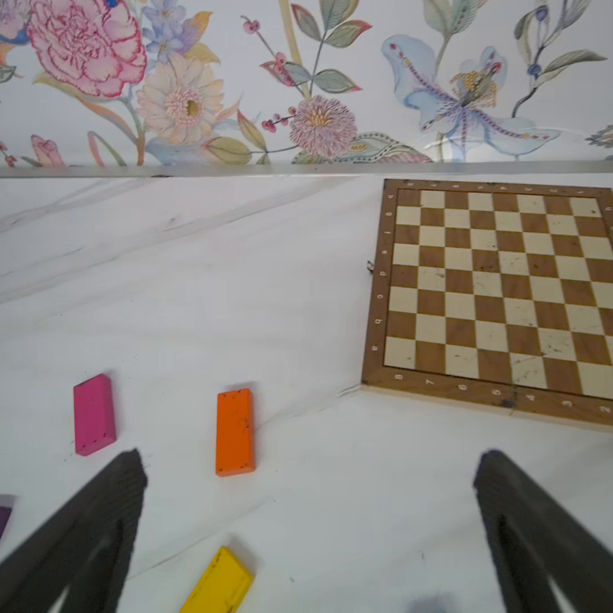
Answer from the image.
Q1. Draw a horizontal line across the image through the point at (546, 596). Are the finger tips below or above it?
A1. above

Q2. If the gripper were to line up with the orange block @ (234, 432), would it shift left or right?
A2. left

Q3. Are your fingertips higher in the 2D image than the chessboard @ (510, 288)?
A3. no

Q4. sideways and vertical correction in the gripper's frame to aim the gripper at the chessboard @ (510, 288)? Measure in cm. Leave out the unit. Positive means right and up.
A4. (19.0, -9.2)

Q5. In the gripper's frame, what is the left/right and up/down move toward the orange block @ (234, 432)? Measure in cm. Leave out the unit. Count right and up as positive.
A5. (-6.3, -17.2)

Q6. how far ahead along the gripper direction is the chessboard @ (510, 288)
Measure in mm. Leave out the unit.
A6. 247

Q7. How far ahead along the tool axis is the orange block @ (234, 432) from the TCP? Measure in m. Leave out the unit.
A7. 0.160

